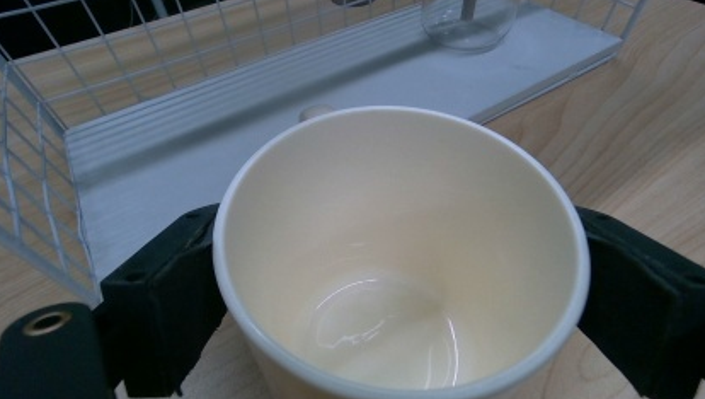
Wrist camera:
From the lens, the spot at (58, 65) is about 33.7 centimetres away.
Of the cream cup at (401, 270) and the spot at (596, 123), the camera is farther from the spot at (596, 123).
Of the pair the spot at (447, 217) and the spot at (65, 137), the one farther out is the spot at (65, 137).
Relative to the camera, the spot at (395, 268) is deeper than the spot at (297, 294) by 2.2 centimetres.
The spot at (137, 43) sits 35.3 centimetres from the camera.
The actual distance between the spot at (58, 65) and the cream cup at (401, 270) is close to 37.7 centimetres.
